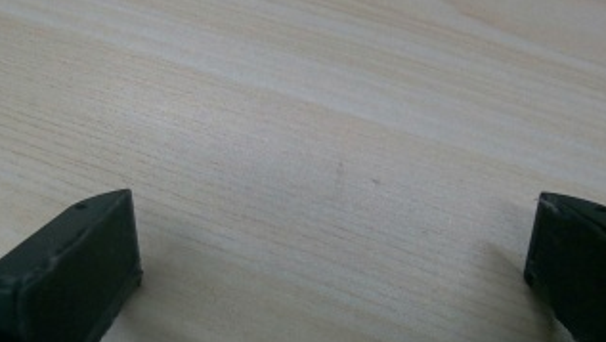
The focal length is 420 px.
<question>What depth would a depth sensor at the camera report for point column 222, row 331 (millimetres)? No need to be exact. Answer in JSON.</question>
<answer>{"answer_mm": 92}</answer>
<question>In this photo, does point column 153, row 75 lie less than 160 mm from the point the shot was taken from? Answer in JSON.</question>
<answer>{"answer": true}</answer>
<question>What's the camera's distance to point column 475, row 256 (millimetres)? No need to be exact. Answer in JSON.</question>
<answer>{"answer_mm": 102}</answer>
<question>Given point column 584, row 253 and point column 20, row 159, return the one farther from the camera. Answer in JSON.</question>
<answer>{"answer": "point column 20, row 159"}</answer>
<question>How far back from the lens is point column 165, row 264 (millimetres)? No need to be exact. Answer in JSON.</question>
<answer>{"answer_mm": 99}</answer>
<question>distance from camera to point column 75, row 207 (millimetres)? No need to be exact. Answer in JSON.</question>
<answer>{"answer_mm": 74}</answer>
